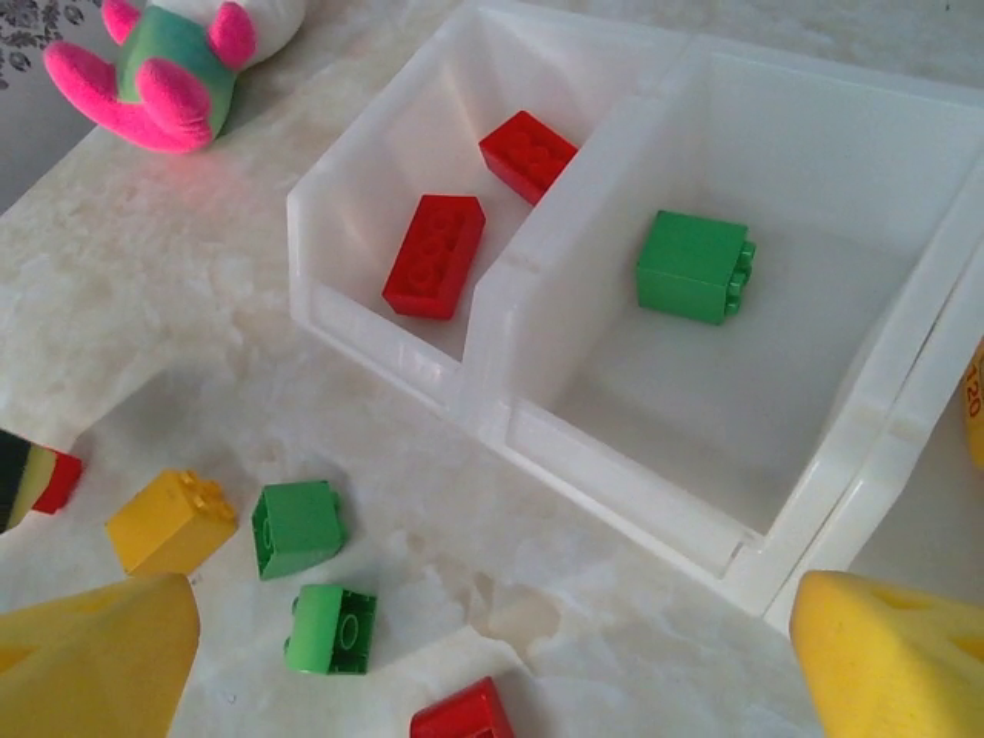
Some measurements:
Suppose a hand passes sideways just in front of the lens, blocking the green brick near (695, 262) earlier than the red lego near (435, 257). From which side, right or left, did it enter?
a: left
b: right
b: right
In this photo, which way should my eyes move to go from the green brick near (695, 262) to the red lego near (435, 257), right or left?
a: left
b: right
a: left
